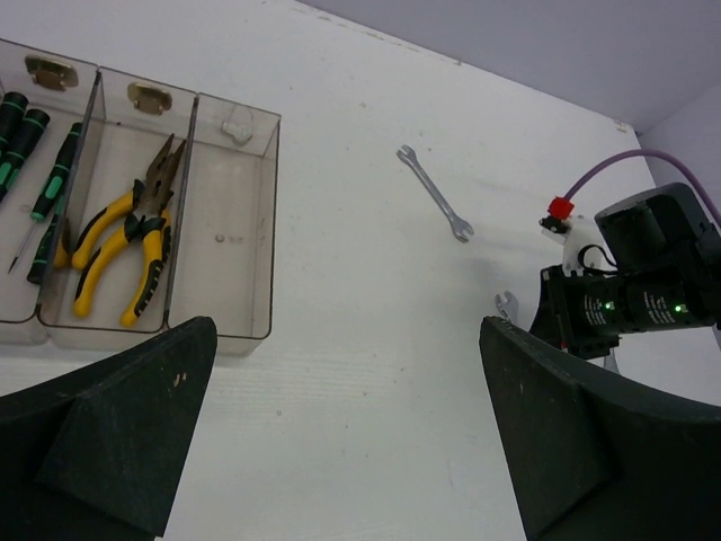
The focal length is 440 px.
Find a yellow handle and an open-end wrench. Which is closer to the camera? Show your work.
Yellow handle: at (116, 242), depth ≈ 35.5 cm
Open-end wrench: at (462, 230), depth ≈ 55.7 cm
Compare the depths: 35.5 < 55.7
Closer: yellow handle
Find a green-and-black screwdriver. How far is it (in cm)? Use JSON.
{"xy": [53, 186], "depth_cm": 35.7}
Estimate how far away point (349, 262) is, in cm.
47.0
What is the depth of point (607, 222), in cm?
36.5
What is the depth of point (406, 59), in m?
0.65
